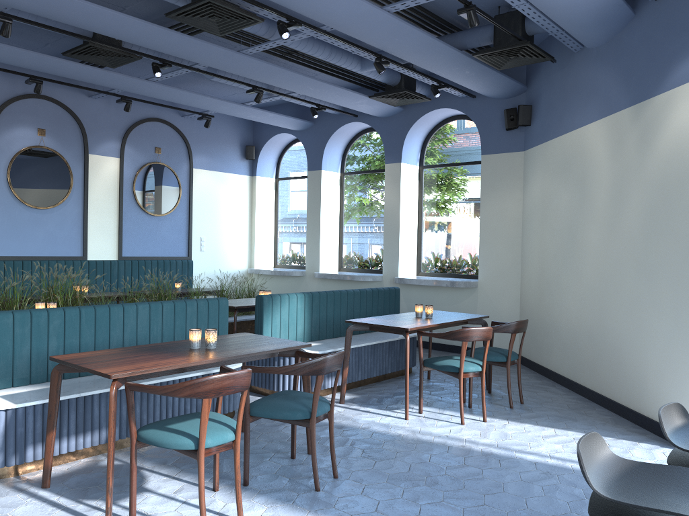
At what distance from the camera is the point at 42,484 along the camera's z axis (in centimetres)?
340

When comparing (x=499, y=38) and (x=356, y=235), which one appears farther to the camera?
(x=356, y=235)

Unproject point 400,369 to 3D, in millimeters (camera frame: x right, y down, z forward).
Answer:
(614, 1225, 6526)

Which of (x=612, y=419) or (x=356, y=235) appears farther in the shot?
(x=356, y=235)

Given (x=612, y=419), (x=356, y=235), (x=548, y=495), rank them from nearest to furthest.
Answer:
(x=548, y=495)
(x=612, y=419)
(x=356, y=235)

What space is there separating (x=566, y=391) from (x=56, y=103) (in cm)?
743

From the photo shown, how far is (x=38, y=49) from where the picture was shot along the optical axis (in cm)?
774

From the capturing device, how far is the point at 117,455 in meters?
3.95

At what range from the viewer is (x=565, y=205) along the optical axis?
635 cm

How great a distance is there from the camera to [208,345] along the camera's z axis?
376 cm

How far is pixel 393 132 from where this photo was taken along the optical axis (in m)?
8.86

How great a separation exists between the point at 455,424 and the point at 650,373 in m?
1.61

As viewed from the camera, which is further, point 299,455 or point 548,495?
point 299,455

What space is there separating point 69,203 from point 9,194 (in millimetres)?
793

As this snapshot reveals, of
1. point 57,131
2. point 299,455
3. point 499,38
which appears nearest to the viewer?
point 299,455

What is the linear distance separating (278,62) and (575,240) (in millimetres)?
4548

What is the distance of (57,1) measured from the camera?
4.99 metres

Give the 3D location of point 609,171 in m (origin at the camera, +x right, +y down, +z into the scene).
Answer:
(2.43, -0.79, 5.47)

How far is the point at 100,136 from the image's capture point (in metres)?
8.71

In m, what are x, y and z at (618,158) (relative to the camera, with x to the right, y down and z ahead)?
(2.44, -0.89, 5.33)

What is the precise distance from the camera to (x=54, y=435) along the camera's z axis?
340 centimetres

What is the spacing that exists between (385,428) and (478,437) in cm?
71

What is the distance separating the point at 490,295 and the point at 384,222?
201cm
